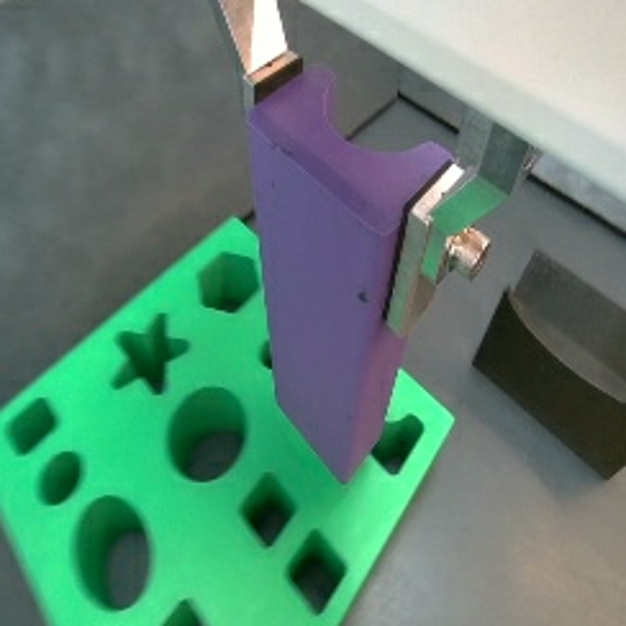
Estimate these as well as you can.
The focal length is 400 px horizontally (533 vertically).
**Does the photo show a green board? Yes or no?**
yes

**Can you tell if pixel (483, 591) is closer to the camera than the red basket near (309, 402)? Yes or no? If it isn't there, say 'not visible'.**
not visible

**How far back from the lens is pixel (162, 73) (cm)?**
~37.5 centimetres

